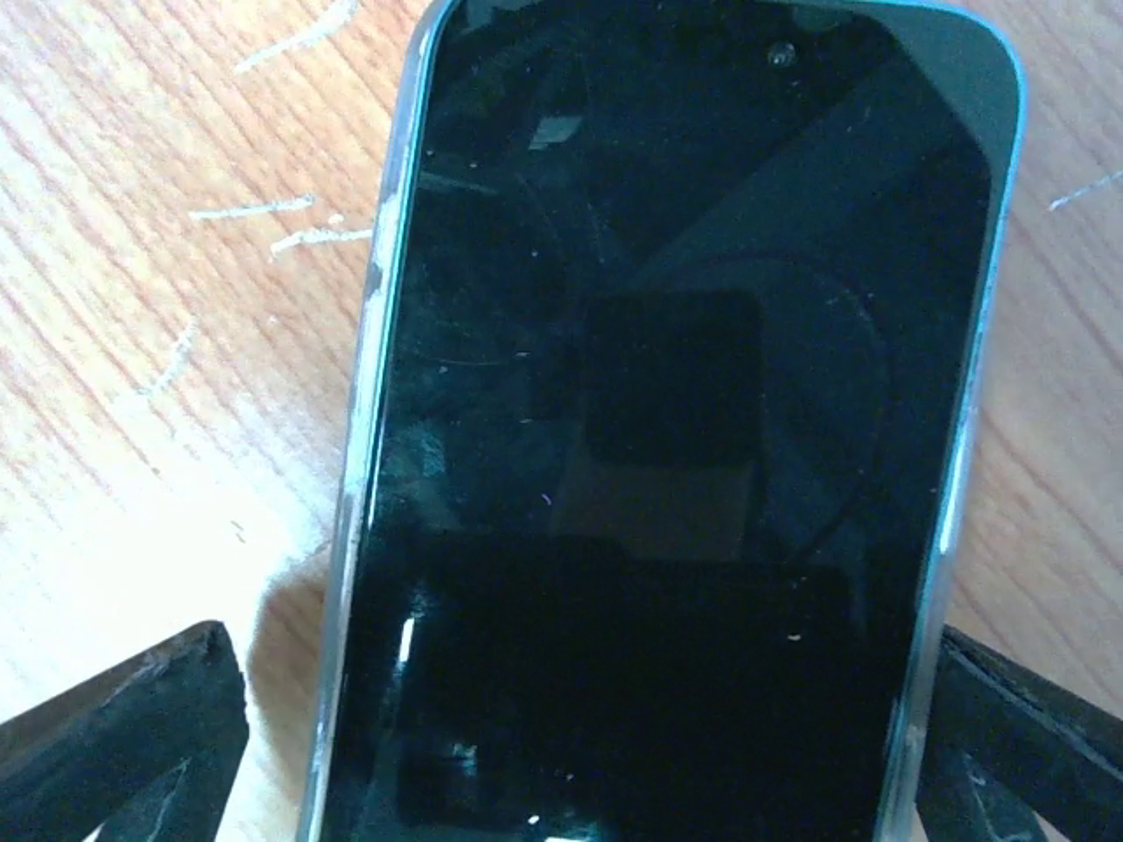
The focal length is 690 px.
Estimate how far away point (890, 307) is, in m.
0.089
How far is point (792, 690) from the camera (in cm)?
9.0
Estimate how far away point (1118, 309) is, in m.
0.095
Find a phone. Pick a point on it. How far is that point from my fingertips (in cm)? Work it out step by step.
Where the fingertips would meet: pixel (571, 651), depth: about 9.6 cm
Phone: pixel (679, 285), depth: about 9.0 cm
Forward = object depth - fingertip depth = 9.0 - 9.6 = -0.6 cm
Right of the fingertips: about 1.4 cm
Down from the fingertips: about -5.0 cm
Total distance = sqrt(forward^2 + right^2 + down^2) = sqrt((-0.6)^2 + 1.4^2 + (-5.0)^2) = 5.2 cm
